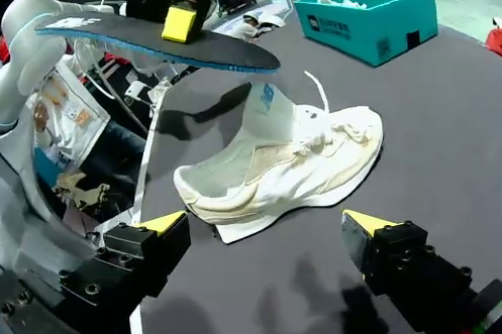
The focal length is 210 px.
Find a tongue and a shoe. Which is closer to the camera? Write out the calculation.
Tongue: pixel (268, 115), depth ≈ 21.1 cm
Shoe: pixel (295, 155), depth ≈ 23.3 cm
Comparison: 21.1 < 23.3
Closer to the camera: tongue
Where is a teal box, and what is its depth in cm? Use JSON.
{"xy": [398, 19], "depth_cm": 36.1}
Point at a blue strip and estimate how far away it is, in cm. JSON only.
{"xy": [257, 70], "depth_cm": 16.9}
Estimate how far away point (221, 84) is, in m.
0.685
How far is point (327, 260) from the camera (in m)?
0.214
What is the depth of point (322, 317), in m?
0.166
